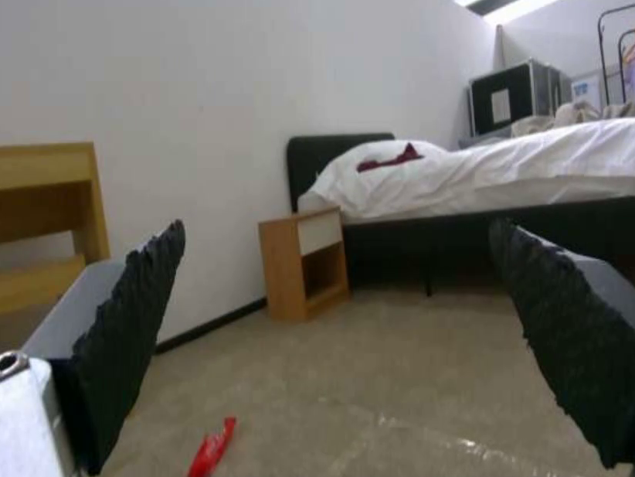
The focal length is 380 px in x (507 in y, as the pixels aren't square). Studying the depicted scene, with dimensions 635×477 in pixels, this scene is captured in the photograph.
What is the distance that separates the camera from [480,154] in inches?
71.65

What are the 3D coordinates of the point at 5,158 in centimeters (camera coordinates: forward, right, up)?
(120.9, -102.8, 19.6)

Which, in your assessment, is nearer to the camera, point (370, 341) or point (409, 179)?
point (370, 341)

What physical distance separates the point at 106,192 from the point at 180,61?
716 mm

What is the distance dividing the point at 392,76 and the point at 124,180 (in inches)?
106.33

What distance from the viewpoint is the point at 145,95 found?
1989 millimetres

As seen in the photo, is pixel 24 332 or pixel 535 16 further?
pixel 535 16

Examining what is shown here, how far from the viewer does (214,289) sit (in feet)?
7.331

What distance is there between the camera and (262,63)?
2574 millimetres

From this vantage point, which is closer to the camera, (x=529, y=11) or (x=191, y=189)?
(x=191, y=189)

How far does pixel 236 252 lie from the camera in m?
2.364

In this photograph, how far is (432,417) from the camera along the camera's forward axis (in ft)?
3.500

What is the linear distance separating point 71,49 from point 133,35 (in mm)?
312

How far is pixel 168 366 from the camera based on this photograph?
180.7cm

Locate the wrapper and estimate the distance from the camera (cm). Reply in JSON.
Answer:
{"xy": [212, 448], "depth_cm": 104.3}

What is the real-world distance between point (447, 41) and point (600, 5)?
1.944 meters

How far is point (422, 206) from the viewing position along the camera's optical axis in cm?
201.0

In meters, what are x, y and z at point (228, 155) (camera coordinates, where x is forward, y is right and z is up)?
(2.346, -0.559, 0.385)
